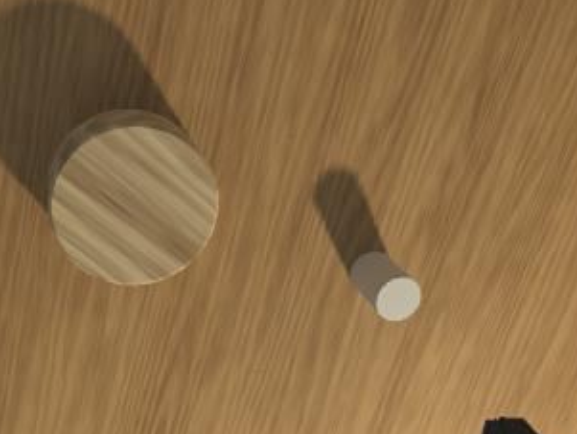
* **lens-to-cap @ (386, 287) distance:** 12.1 inches
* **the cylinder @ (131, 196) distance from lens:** 10.5 inches
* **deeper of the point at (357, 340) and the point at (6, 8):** the point at (357, 340)
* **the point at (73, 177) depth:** 10.1 inches
